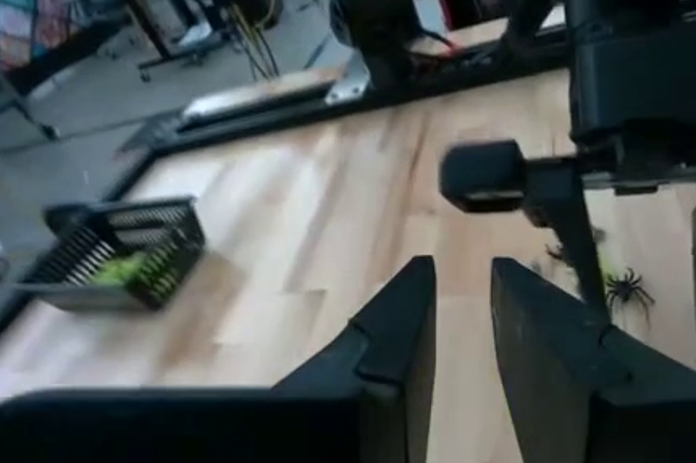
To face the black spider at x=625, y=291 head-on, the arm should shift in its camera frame down.
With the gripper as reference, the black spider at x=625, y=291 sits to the right.
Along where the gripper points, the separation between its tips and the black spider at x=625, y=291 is 182 mm.
